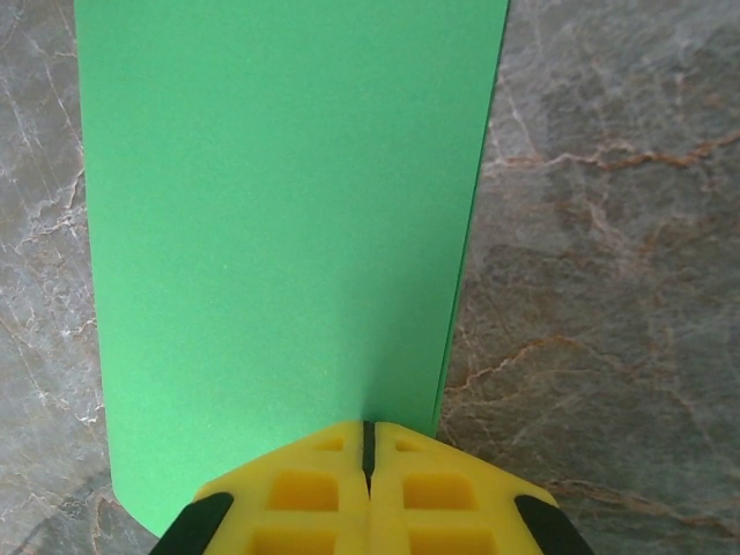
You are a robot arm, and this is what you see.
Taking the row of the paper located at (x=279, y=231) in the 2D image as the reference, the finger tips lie below it.
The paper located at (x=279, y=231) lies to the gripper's left.
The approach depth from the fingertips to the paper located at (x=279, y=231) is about 15 millimeters.
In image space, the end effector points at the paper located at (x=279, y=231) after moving up.
